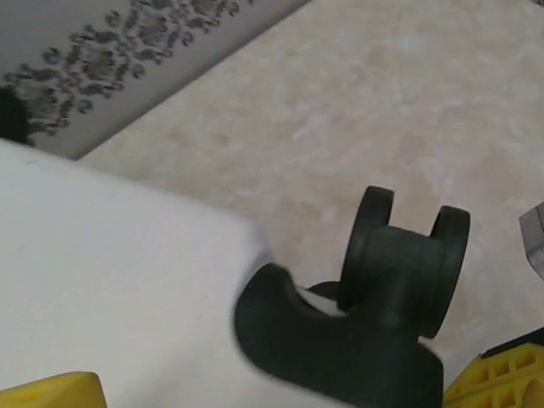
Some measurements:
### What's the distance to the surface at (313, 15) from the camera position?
0.55 m.

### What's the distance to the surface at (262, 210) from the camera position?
0.42 m.

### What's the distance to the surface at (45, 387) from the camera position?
0.08 m.

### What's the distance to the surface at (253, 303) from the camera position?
0.15 m.

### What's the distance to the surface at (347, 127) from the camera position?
0.46 m.

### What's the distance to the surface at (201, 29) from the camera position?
0.49 m.

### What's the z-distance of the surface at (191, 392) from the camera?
0.14 m.

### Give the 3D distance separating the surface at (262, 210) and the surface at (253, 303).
0.27 m.

